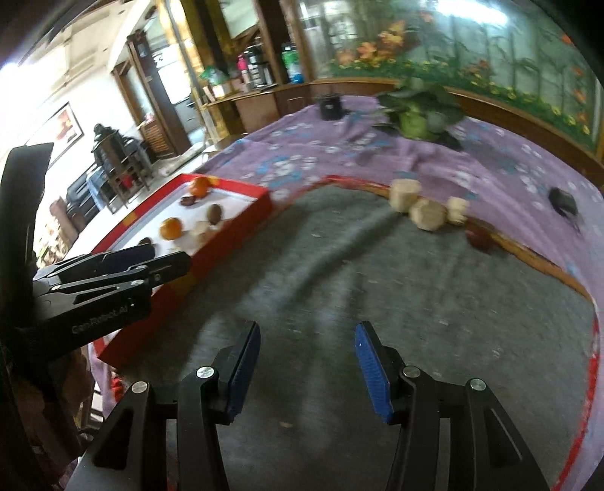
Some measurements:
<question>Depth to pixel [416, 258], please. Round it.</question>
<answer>19 centimetres, roughly.</answer>
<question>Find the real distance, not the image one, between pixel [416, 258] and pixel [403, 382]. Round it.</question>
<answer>About 14 centimetres.</answer>
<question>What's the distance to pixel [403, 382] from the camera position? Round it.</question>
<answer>Roughly 7 centimetres from the viewpoint.</answer>
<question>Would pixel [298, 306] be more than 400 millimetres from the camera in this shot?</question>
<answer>no</answer>
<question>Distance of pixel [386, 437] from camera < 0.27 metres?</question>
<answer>yes</answer>
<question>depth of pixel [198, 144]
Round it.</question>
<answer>About 297 centimetres from the camera.</answer>
